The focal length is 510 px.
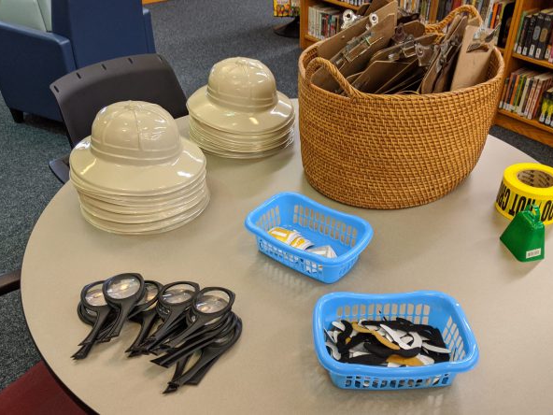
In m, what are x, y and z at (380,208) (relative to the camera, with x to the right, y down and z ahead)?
(0.24, 0.00, 1.16)

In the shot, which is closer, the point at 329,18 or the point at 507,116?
the point at 507,116

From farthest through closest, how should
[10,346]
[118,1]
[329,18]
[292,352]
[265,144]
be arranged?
[329,18] > [118,1] > [10,346] > [265,144] > [292,352]

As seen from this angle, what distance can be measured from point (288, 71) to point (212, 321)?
128 inches

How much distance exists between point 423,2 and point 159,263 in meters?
2.94

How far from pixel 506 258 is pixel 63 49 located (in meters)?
2.43

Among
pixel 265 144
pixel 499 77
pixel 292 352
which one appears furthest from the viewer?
pixel 265 144

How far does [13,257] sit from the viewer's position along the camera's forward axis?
216 cm

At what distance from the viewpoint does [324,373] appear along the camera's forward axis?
81 centimetres

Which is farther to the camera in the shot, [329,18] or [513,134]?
[329,18]

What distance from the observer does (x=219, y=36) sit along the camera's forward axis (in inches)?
176

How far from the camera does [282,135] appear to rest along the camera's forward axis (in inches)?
53.3

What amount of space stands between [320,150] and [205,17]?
430 centimetres

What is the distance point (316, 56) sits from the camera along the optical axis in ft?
4.03

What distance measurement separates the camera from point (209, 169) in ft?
4.34

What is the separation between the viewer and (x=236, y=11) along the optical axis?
16.7ft

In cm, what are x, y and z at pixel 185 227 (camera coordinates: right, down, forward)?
(-20, 4, 113)

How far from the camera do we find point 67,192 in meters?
1.26

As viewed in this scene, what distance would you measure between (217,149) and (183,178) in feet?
0.89

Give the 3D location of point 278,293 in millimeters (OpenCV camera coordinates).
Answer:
(5, 162, 960)

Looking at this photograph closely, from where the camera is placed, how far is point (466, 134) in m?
1.06

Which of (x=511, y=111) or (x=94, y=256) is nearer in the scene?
(x=94, y=256)

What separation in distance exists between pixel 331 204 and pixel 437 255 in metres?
0.27
